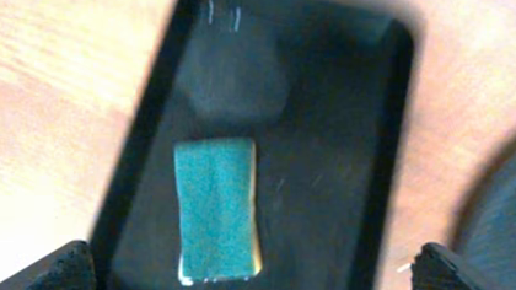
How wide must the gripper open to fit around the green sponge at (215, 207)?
5.4cm
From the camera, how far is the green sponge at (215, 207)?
28.0cm
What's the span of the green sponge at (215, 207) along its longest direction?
9.8cm
